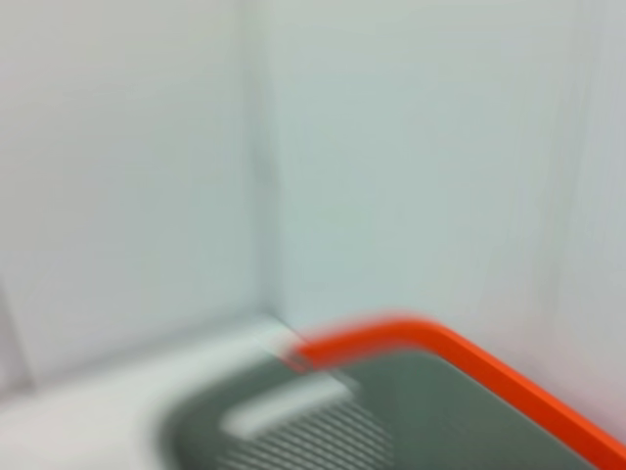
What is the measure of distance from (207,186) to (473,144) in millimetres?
306

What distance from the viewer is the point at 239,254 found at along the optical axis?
28.74 inches

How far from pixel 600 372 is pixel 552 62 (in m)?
0.24

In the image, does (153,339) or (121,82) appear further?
(153,339)

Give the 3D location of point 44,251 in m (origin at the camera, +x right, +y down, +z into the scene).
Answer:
(-0.287, 0.014, 0.626)

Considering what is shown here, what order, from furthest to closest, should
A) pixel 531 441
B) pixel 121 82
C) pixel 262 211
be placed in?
1. pixel 262 211
2. pixel 121 82
3. pixel 531 441

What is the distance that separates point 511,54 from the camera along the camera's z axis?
461mm

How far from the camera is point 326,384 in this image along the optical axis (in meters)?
0.46

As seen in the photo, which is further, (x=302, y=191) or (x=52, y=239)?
(x=302, y=191)

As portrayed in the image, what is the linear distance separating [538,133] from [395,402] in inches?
9.60

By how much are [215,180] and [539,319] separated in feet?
1.22

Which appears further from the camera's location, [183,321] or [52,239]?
[183,321]

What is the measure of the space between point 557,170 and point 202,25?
1.186ft

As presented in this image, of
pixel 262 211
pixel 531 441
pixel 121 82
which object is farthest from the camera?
pixel 262 211

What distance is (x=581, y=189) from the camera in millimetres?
440

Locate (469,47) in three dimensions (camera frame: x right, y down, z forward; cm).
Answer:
(12.3, -15.5, 48.6)

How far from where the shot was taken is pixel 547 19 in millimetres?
433

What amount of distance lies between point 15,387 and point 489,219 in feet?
1.81

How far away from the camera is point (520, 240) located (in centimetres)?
49.4

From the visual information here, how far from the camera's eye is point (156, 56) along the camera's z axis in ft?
1.92

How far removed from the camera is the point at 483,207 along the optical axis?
514mm

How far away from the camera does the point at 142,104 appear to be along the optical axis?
0.60 meters

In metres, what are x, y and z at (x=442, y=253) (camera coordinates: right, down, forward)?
(0.119, 0.014, 0.571)
